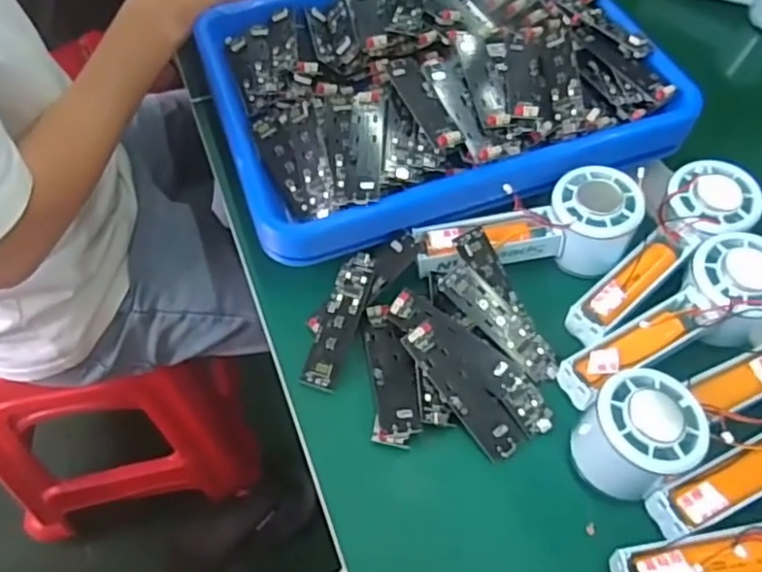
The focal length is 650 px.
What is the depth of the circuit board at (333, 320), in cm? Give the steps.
Edges: (367, 251), (311, 386)
Physical size ≈ 9.5 cm
Apparent size = √((367 - 311)² + (386 - 251)²) = 146 px
Depth = focal length · physical size / apparent size = 650 · 9.5 / 146 = 42.3 cm
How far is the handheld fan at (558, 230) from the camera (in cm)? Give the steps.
Edges: (419, 275), (642, 190)
Physical size ≈ 16.2 cm
Apparent size = √((642 - 419)² + (275 - 190)²) = 239 px
Depth = focal length · physical size / apparent size = 650 · 16.2 / 239 = 44.1 cm
